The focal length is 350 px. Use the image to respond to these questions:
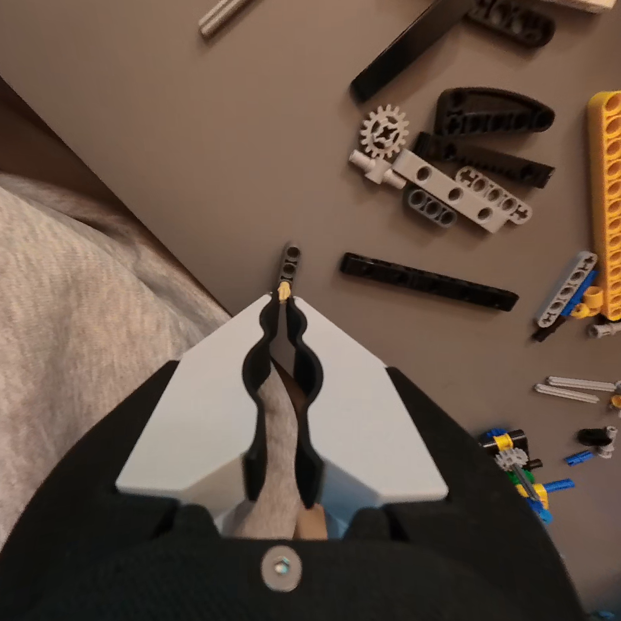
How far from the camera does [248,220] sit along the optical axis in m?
0.152

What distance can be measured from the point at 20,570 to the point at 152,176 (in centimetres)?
13.3

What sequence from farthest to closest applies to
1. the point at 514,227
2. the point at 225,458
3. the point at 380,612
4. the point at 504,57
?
the point at 514,227 → the point at 504,57 → the point at 225,458 → the point at 380,612

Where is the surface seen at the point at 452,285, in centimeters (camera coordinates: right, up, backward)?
(6.4, 1.1, -16.7)

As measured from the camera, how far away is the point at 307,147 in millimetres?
140

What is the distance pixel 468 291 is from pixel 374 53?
0.341 ft

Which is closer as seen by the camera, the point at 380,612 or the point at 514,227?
the point at 380,612

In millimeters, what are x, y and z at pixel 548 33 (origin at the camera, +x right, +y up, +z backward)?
(77, 91, -126)

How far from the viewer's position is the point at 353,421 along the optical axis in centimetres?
7.8

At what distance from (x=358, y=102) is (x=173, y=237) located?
0.300ft

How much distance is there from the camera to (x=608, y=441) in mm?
229

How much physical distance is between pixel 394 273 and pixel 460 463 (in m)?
0.103

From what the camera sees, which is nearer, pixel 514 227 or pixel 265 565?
pixel 265 565

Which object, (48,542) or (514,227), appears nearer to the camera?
(48,542)

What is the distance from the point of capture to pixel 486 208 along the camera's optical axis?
0.505ft

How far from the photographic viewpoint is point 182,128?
133 mm

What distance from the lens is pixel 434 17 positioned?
11.2cm

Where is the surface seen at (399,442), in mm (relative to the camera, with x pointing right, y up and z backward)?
(18, -28, -73)

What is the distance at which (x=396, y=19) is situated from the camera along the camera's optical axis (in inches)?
4.86

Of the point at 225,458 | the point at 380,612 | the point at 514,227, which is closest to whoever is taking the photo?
the point at 380,612

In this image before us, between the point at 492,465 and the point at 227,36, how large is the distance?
0.148m

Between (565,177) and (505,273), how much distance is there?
1.71 inches

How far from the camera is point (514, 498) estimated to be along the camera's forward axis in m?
0.065
